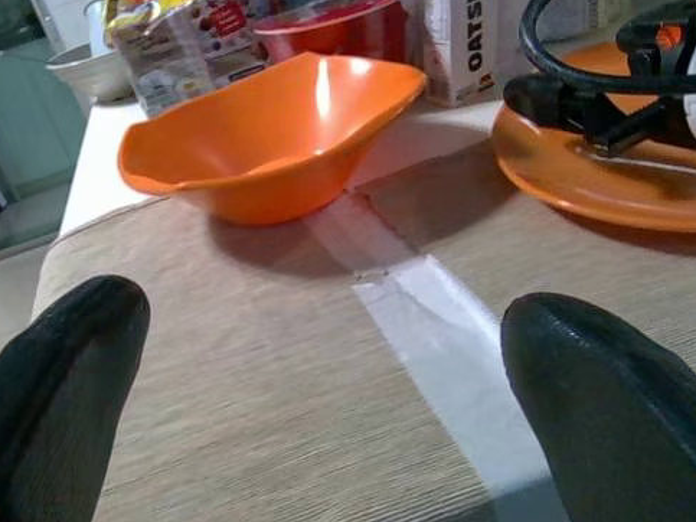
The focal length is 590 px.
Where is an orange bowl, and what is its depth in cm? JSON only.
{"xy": [270, 133], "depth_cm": 43.9}
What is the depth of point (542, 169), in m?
0.31
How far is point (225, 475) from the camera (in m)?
0.21
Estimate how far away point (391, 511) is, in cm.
18.5
